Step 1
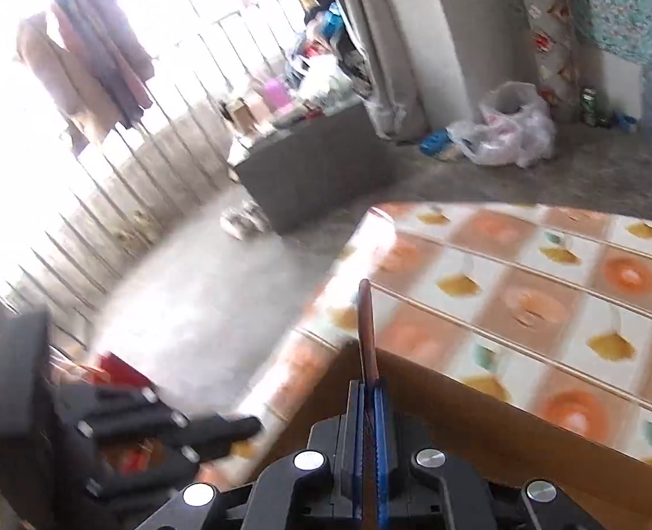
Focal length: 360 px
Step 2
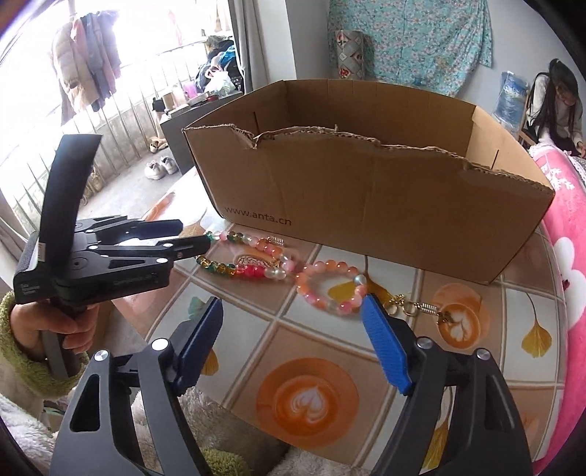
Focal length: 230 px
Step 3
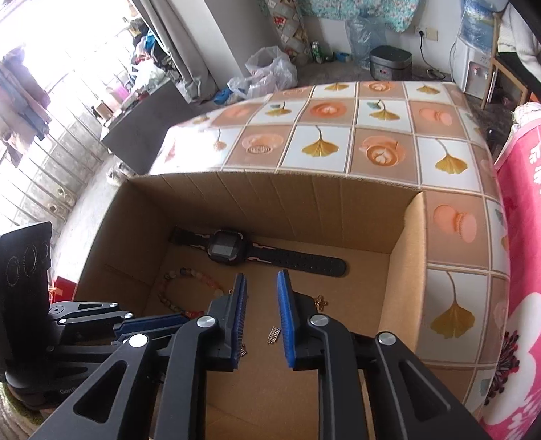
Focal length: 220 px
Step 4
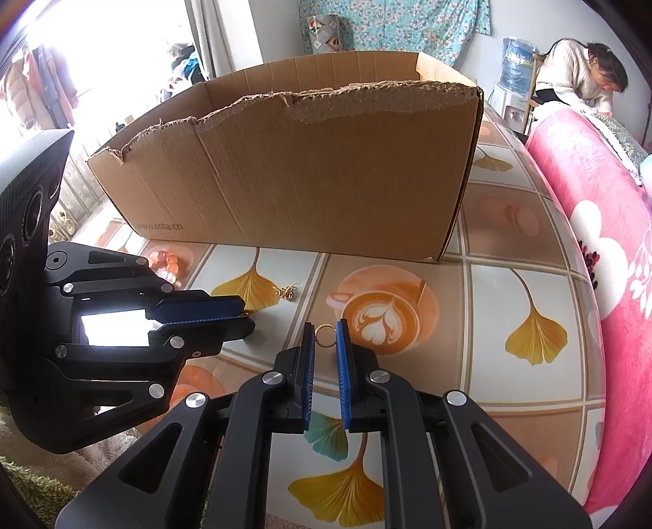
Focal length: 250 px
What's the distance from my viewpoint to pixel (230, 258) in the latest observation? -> 0.18 m.
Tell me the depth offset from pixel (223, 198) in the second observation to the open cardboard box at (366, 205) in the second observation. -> -0.06 m.
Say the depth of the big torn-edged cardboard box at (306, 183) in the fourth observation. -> 0.13 m.
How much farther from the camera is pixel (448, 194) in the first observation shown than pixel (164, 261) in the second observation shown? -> 1.12 m.
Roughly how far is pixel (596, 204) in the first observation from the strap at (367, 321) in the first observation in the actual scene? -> 1.19 m.
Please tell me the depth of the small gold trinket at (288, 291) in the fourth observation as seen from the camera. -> 0.16 m.
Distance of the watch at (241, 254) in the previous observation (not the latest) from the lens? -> 0.24 m.
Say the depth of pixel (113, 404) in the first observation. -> 0.17 m.
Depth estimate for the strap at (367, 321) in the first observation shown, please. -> 0.13 m.
